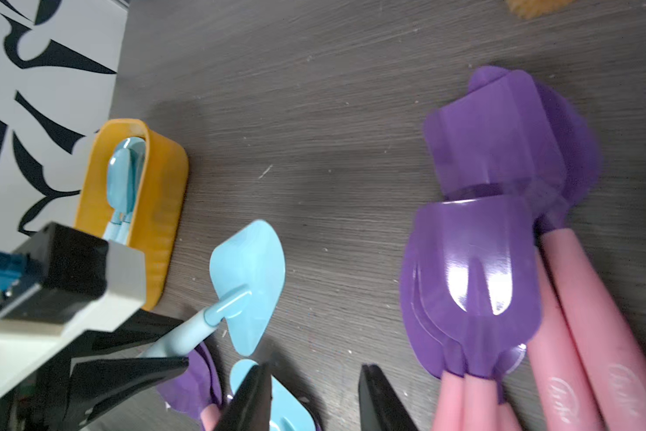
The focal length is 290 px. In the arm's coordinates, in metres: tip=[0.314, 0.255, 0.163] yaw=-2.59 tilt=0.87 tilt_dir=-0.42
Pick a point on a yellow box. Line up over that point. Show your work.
Yellow box: pixel (162, 189)
Where the gripper would land: (431, 325)
Gap right in the image ≈ -0.301 m
Gap up in the image ≈ 0.130 m
Image right, in the arm's axes = (cos(yaw), sin(yaw)) = (cos(-2.59), sin(-2.59)) = (-0.852, -0.524)
Image up, in the arm's axes = (-sin(yaw), cos(yaw)) = (0.524, -0.852)
Move = gap right * image right + gap up * image up = -0.301 * (-0.852, -0.524) + 0.130 * (0.524, -0.852) = (0.325, 0.047) m
Goal = tip + move = (0.314, 0.255) + (0.325, 0.047) = (0.639, 0.302) m
Length of the move = sqrt(0.325^2 + 0.047^2) = 0.328 m
Already lined up (within 0.02 m)? 0.328 >= 0.02, so no
